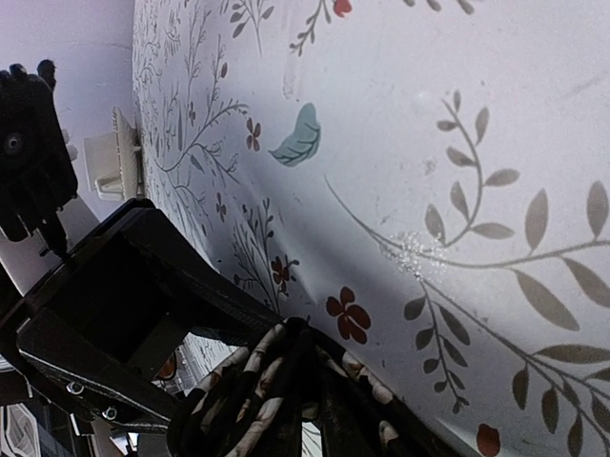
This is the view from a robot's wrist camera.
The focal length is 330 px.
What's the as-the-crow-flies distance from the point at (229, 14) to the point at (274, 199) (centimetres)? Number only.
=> 8.0
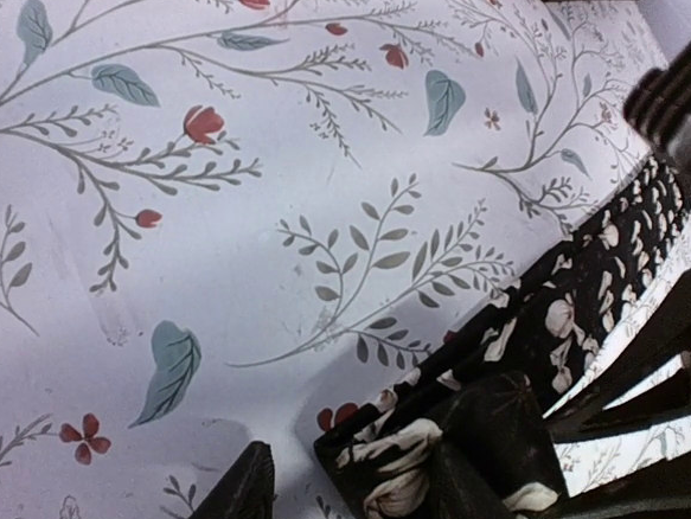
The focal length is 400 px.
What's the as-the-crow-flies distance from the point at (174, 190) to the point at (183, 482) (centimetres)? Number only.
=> 7.5
